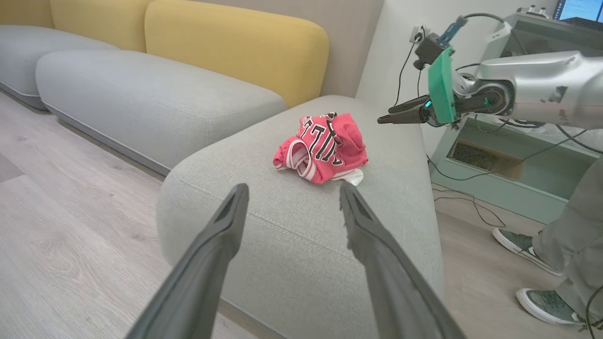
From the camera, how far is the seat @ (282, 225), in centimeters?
37.6
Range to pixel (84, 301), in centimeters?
50.5
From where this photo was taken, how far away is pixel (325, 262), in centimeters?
35.1
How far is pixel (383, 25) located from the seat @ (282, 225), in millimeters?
1393
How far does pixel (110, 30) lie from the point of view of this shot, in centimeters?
150.8
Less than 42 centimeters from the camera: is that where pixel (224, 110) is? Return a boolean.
False
